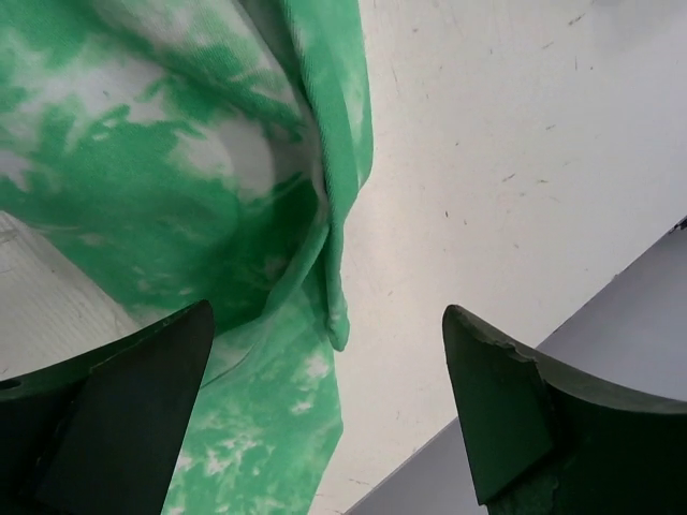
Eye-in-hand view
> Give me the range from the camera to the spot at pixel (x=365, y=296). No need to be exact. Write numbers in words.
Three hundred millimetres
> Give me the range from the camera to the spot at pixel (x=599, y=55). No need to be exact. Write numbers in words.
Three hundred fifty millimetres
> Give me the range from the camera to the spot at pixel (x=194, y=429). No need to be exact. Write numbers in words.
Two hundred thirty-eight millimetres
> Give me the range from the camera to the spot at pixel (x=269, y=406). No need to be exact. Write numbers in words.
Two hundred fifty millimetres
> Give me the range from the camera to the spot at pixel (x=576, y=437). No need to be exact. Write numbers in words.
Sixty-five millimetres
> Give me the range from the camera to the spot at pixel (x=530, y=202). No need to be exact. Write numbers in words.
Three hundred fifty-nine millimetres
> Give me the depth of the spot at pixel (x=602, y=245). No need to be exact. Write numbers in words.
Four hundred thirty-three millimetres
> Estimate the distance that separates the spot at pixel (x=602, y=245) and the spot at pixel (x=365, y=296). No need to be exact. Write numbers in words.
Two hundred ninety millimetres
